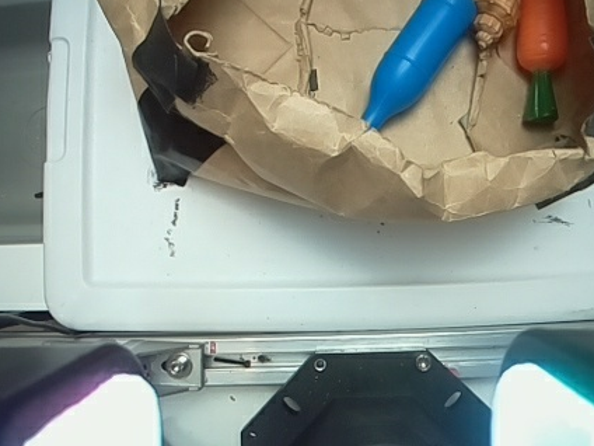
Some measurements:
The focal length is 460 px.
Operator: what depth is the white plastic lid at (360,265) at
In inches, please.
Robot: About 10.9 inches
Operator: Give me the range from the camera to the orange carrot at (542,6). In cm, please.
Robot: About 26.3 centimeters
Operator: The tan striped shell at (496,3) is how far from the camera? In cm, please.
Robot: About 25.9 centimeters
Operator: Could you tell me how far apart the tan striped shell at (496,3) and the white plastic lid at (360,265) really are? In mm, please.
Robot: About 175 millimeters
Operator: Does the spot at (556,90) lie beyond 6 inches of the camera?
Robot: Yes
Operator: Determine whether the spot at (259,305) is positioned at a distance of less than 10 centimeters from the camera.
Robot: No
